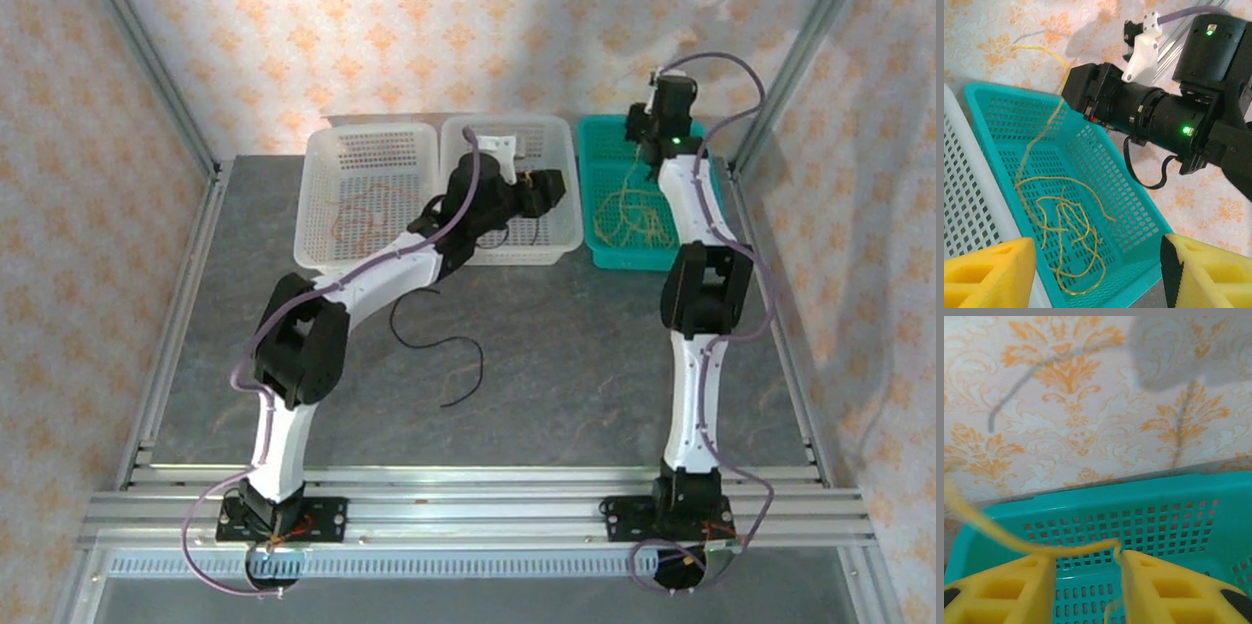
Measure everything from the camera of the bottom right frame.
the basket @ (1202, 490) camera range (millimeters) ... 198
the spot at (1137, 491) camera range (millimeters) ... 202
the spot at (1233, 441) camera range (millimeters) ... 196
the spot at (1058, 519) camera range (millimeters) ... 207
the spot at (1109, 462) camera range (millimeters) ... 195
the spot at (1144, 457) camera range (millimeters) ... 196
